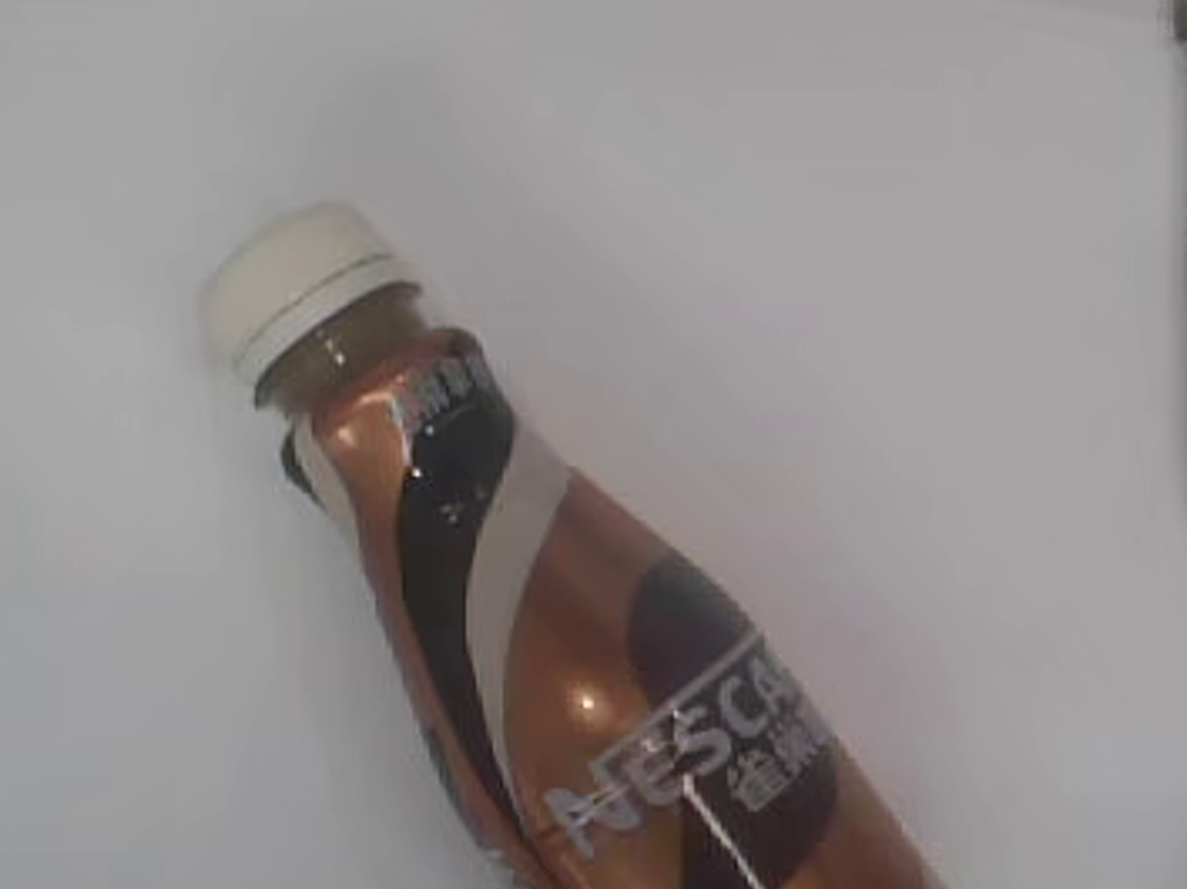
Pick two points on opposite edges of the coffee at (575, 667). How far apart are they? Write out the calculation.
Physical size ~ 5.1 cm
Edge pixels: (437, 767), (704, 575)
Size in the image = sqrt((704 - 437)**2 + (767 - 575)**2) = 329 px
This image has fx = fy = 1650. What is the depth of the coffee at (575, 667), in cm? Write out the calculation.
Depth = focal length * physical size / size in the image = 1650 * 5.1 / 329 = 25.6 cm
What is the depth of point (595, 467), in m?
0.296
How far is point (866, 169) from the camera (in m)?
0.297
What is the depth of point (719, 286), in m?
0.296
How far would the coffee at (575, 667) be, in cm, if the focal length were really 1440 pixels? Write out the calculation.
Depth = focal length * physical size / size in the image = 1440 * 5.1 / 329 = 22.3 cm
